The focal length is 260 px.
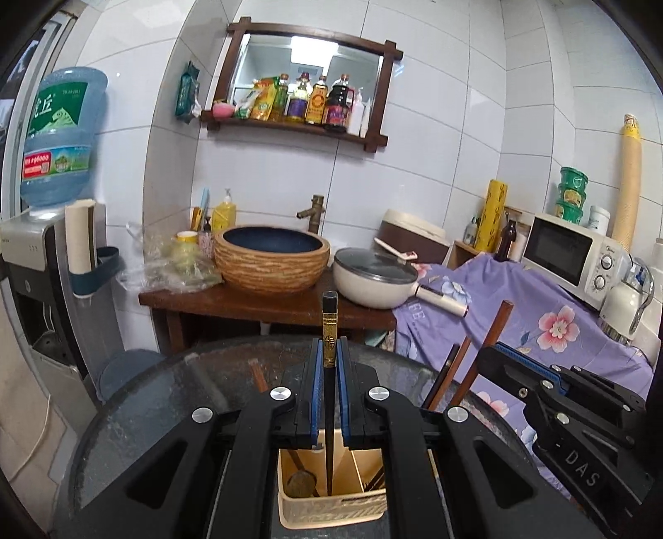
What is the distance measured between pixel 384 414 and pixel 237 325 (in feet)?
2.57

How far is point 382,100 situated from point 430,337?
0.96 meters

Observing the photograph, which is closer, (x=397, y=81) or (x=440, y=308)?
(x=440, y=308)

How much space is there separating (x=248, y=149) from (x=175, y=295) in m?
0.64

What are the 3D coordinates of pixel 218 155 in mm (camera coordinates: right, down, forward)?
(-469, -513, 891)

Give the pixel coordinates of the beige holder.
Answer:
(331, 508)

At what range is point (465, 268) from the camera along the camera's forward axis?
3.353 feet

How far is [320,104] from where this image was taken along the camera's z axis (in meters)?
0.81

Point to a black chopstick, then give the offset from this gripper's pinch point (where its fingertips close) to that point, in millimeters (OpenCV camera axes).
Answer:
(329, 331), offset (-1, -10, -12)

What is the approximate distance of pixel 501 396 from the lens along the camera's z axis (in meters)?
0.58

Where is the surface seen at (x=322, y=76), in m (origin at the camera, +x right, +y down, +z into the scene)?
(-0.035, -0.808, 0.779)

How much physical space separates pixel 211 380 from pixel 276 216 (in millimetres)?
777

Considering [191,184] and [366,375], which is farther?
[191,184]

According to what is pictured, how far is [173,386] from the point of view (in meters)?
0.36

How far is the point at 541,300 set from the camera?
0.68 meters

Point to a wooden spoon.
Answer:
(302, 483)

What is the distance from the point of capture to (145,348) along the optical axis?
2.399 feet

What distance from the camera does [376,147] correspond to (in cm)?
94.6

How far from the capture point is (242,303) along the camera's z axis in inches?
26.86
